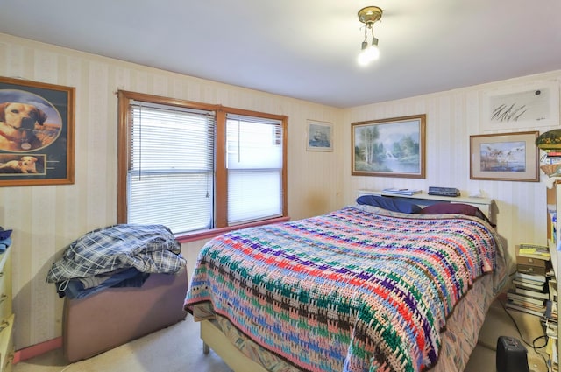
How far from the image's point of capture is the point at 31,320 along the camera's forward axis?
2.08 m

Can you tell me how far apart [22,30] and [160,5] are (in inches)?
44.0

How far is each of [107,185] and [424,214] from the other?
10.2ft

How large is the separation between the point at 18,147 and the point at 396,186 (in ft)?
13.0

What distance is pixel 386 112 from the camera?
12.8 feet

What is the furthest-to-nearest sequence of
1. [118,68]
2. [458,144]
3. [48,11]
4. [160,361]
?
[458,144] → [118,68] → [160,361] → [48,11]

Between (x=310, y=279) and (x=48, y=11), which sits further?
(x=48, y=11)

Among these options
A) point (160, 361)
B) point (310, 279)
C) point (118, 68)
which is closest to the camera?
point (310, 279)

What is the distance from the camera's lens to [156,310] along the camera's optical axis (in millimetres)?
2314

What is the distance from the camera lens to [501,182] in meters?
2.98

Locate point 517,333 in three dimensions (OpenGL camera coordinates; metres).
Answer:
(2.00, -1.24, -2.33)

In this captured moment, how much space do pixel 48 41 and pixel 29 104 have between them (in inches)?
19.4

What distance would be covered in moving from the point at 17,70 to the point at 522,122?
4.49m

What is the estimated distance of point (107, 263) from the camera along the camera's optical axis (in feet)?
6.52

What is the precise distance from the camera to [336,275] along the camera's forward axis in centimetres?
139

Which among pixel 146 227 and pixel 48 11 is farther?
pixel 146 227

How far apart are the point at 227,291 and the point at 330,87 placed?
252 cm

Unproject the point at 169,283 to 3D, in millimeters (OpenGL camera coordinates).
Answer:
(-960, -843, -2389)

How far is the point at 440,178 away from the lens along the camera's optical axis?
11.3ft

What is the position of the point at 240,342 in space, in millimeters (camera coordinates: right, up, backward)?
(-238, -938, -1648)

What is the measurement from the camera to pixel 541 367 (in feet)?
6.24

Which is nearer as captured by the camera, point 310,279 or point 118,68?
point 310,279

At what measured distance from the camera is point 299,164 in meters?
3.92
